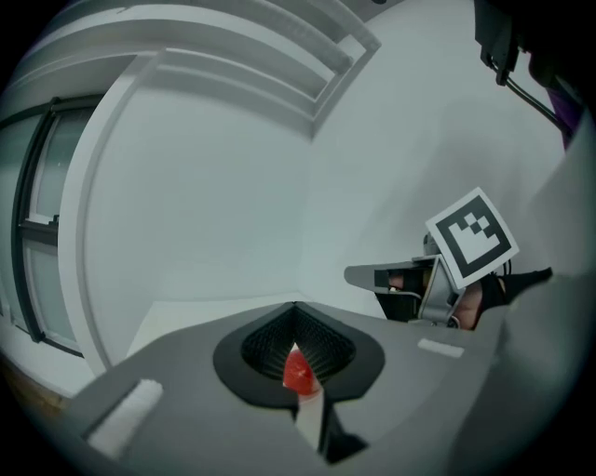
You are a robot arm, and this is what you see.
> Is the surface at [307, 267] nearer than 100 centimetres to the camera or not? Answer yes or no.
yes
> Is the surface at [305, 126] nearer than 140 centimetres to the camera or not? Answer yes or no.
yes
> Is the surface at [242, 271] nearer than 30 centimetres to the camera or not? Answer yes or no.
no
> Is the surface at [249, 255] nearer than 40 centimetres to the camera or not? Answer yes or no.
no
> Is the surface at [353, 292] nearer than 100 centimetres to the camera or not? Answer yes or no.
yes
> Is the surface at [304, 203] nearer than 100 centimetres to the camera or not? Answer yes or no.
yes
